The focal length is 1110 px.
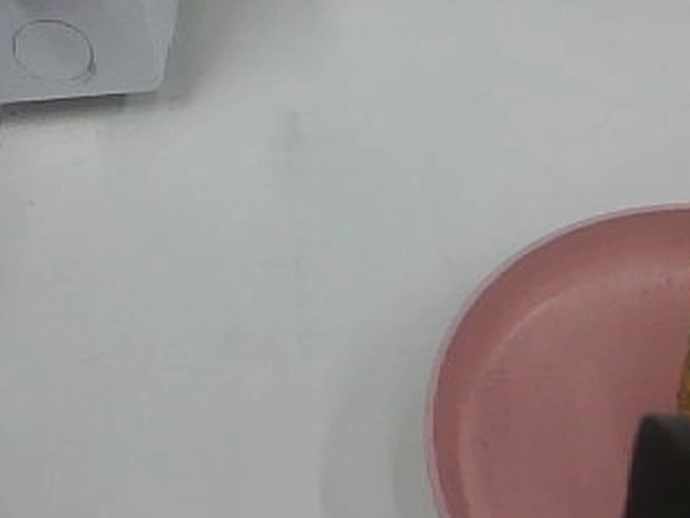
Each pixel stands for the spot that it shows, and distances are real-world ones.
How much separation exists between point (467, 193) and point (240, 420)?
143mm

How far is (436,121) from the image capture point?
512 mm

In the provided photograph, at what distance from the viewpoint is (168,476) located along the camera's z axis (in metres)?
0.405

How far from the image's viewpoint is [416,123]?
512 mm

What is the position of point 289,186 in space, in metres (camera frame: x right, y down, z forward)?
(-0.025, -0.032, 0.492)

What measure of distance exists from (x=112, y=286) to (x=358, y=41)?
182mm

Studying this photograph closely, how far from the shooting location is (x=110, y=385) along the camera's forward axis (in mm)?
431

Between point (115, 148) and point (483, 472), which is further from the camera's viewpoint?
point (115, 148)

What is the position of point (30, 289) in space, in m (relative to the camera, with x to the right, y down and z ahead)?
(-0.131, 0.012, 0.464)

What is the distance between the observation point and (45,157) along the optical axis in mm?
514

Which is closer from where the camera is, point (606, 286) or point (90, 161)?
point (606, 286)

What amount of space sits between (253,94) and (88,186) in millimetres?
91

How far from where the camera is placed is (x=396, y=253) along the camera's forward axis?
1.519 ft

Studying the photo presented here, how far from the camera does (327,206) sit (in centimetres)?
48.3

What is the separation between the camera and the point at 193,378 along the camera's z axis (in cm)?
43.1

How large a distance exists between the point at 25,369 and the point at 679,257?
0.843ft

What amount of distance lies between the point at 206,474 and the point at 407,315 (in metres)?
0.100

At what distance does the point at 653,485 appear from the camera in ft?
0.381

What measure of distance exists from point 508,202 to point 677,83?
0.108 meters

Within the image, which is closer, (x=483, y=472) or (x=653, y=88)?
(x=483, y=472)

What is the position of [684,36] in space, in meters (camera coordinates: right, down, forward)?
(0.163, -0.107, 0.538)
